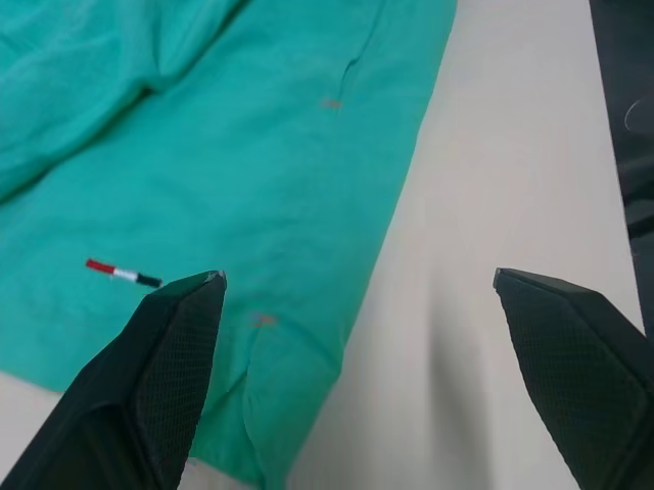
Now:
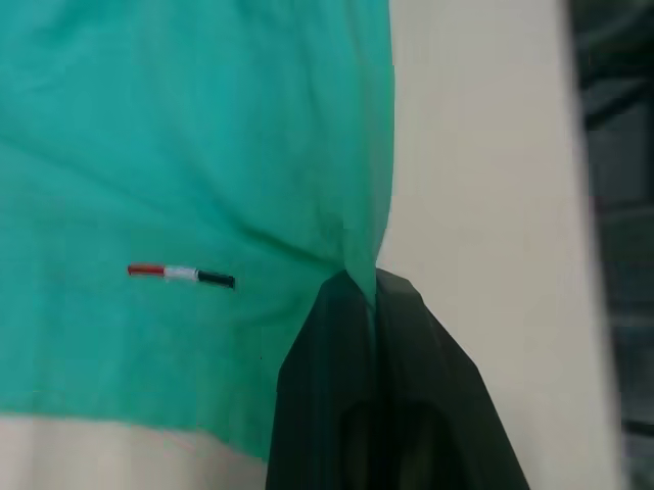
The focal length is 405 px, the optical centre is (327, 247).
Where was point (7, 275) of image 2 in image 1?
[75, 335]
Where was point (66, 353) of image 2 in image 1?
hidden
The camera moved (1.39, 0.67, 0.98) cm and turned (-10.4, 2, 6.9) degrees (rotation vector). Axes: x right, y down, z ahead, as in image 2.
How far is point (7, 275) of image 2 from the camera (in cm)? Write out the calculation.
Match in image 1: (75, 335)
Lens distortion: small
Without the rotation = (75, 335) rotated by (10.4, -2, -6.9) degrees = (71, 291)
Parallax in x = 71 − 7 = 64 px
Pixels from centre = 71 − 327 = -256 px
Depth = (focal length × move right − pixels from centre × move ahead) / parallax = (405 × 1.39 − (-256) × 0.98) / 64 = (562.95 − (-250.88)) / 64 = 813.83 / 64 = 12.7 cm
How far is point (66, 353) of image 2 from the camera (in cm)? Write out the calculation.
Match in image 1: hidden, so can't triangulate
Depth by eye ≈ 12.1 cm
